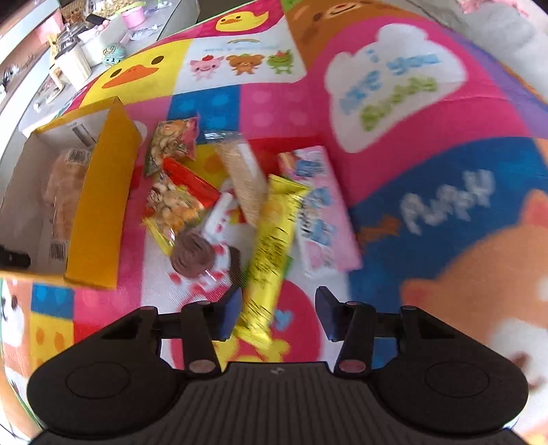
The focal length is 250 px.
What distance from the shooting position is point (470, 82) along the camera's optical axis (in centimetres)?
12.4

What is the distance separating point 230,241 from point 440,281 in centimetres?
17.4

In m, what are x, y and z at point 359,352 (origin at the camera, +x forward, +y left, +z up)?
(0.062, -0.022, -0.033)

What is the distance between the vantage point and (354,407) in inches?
1.66

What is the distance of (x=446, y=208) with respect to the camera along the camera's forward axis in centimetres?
12.5

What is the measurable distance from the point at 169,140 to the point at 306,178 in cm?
15.3

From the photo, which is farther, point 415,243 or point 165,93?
point 165,93

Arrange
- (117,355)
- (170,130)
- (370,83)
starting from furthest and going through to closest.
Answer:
(170,130) → (370,83) → (117,355)

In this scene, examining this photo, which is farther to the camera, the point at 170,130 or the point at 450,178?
the point at 170,130

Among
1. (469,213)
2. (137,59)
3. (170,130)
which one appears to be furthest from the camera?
(137,59)

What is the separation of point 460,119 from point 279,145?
182 millimetres

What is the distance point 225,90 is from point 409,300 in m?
0.311

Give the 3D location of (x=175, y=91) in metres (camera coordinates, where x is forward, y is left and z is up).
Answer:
(0.296, 0.142, 0.195)

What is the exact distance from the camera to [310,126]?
0.266m

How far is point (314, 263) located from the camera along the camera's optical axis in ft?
0.648

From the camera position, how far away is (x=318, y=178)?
0.221m

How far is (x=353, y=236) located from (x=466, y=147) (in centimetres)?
11.5

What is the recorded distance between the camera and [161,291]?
215 mm

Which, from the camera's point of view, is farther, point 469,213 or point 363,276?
point 363,276

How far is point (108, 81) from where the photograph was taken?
0.316 m

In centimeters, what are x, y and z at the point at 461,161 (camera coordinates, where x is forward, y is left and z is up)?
(11.9, -10.9, 4.2)

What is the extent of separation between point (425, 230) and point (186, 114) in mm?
287

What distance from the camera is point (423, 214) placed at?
0.139m
